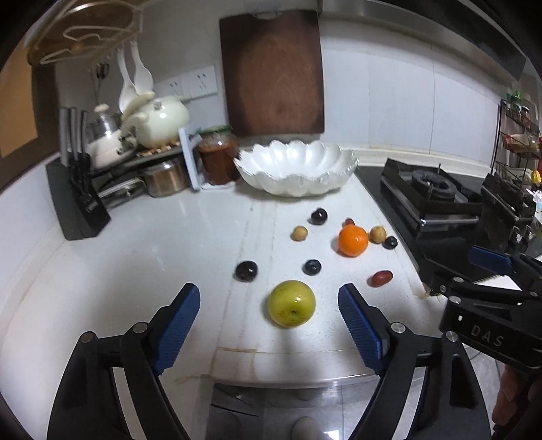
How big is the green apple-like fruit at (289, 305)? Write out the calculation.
True span ≈ 4.9 cm
Edge pixels: (276, 324), (306, 284)
Apparent span = √((306 - 276)² + (324 - 284)²) = 50 px
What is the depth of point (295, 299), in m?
0.186
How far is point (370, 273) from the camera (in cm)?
24.8
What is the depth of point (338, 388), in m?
0.154
